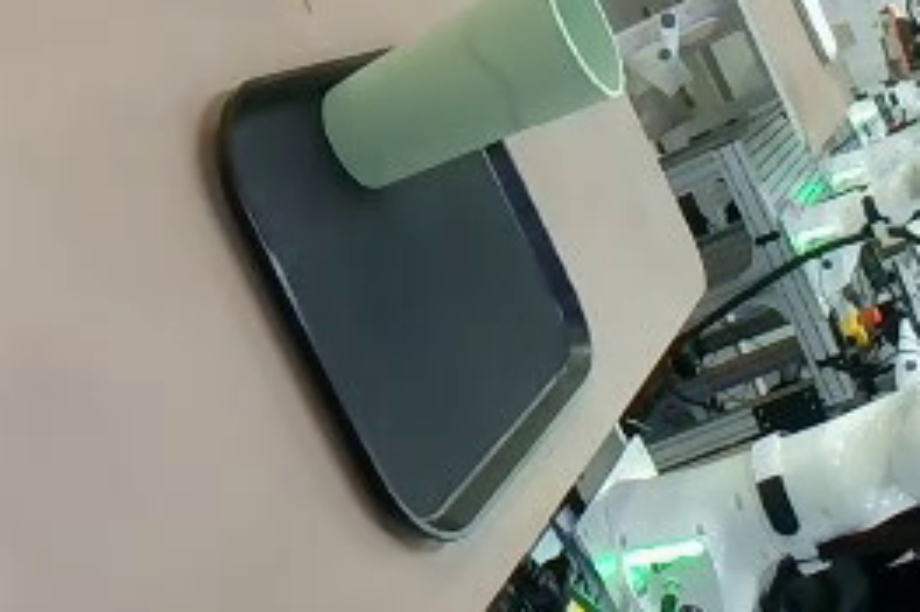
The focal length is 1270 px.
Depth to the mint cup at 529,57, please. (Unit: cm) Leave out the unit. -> 64.6
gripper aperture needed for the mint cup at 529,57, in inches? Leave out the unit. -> 2.6
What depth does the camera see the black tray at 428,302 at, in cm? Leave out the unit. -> 74.2
